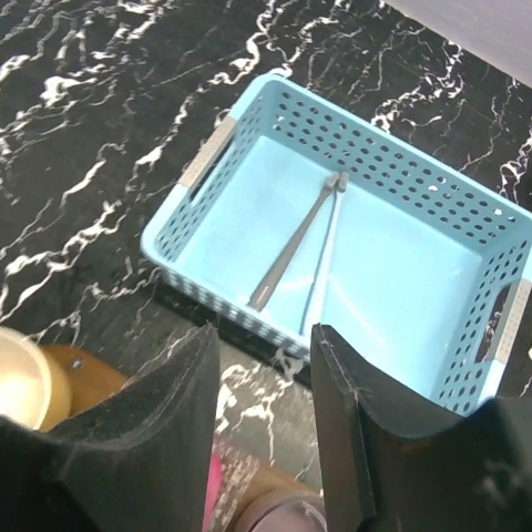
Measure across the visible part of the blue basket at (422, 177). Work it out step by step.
Real size ≈ 29.8 cm
Edge pixels: (194, 158), (512, 343)
Size in pixels = sqrt((512 - 194)^2 + (343 - 158)^2) = 368 px
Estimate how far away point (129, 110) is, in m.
0.50
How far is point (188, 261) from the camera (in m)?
0.45
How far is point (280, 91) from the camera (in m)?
0.45
